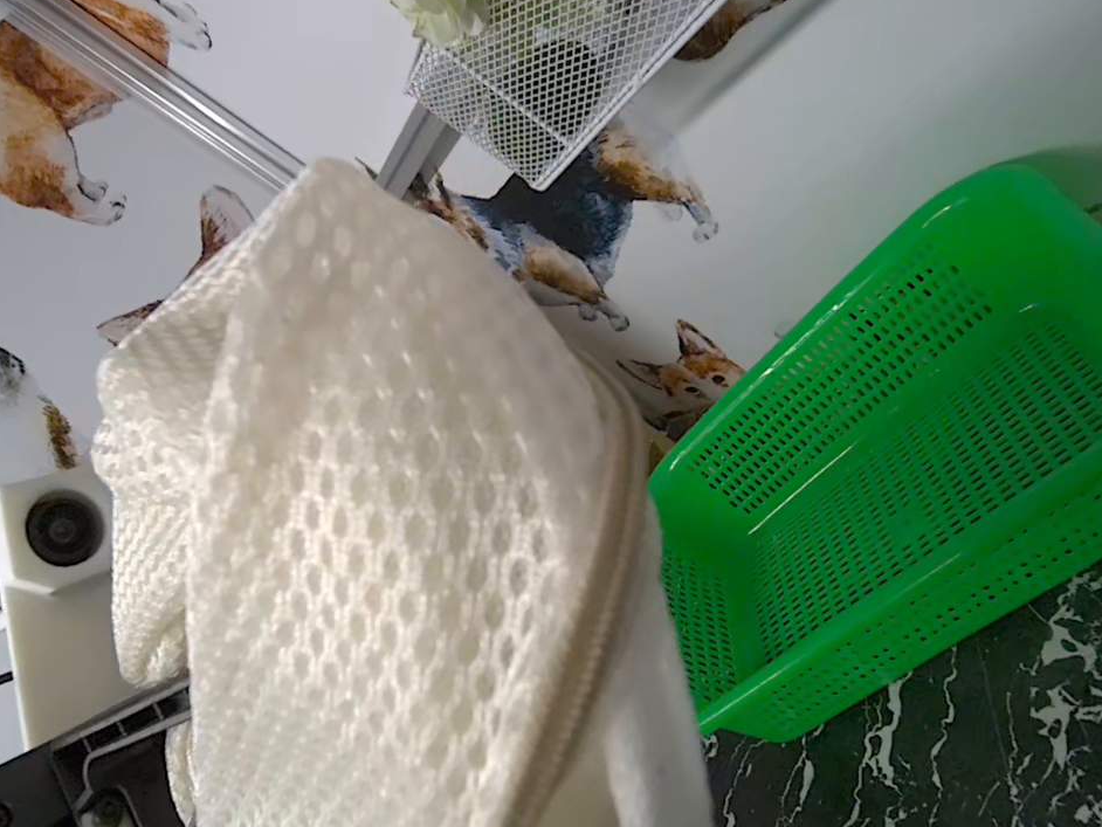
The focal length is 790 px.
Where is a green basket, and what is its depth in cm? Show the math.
Position in the image: (955, 440)
Opposite edges: (816, 306), (1000, 614)
Size in pixels = √((1000 - 816)² + (614 - 306)²) = 359 px
True size ≈ 24.9 cm
Distance from the camera = focal length × true size / size in pixels = 790 × 24.9 / 359 = 54.8 cm
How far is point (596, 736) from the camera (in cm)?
8.6
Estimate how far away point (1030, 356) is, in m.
0.532
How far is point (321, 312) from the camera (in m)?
0.101
